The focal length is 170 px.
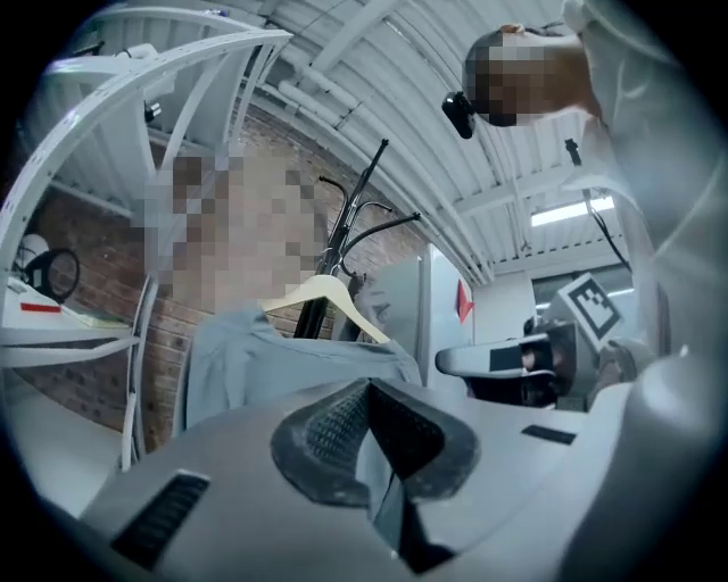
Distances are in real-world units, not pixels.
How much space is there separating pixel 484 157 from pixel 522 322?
2.576 metres

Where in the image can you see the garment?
(283, 354)

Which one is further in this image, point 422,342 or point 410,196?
point 410,196

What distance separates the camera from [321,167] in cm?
105.6

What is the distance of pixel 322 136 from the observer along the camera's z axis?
1.053 metres

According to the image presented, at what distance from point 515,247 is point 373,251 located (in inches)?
104.42

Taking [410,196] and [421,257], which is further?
[410,196]

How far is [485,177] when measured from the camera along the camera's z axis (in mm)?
1403

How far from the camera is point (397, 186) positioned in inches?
53.22

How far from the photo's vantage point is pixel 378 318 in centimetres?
46.2

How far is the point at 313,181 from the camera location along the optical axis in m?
1.002

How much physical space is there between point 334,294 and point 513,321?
333.0cm

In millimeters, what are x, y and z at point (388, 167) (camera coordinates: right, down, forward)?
(181, -1013, 1190)

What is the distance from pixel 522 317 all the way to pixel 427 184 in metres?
2.701

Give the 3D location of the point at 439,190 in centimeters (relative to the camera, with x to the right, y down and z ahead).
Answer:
(66.1, -92.8, 133.5)

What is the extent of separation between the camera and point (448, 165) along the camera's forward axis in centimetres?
139.2

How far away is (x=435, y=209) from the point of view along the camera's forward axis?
1.576 m

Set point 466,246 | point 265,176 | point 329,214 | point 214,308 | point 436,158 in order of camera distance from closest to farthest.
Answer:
point 214,308 < point 265,176 < point 329,214 < point 436,158 < point 466,246
